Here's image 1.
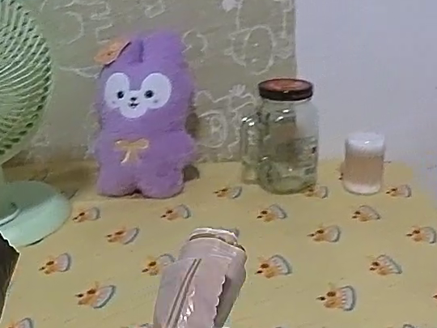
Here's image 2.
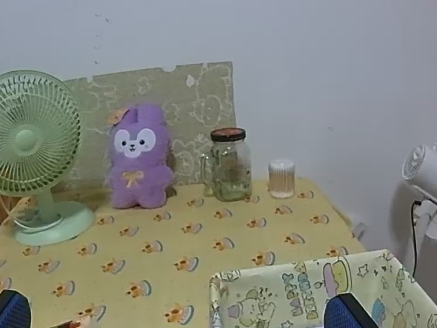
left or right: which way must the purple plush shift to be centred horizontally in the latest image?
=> right
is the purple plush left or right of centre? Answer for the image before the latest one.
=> left
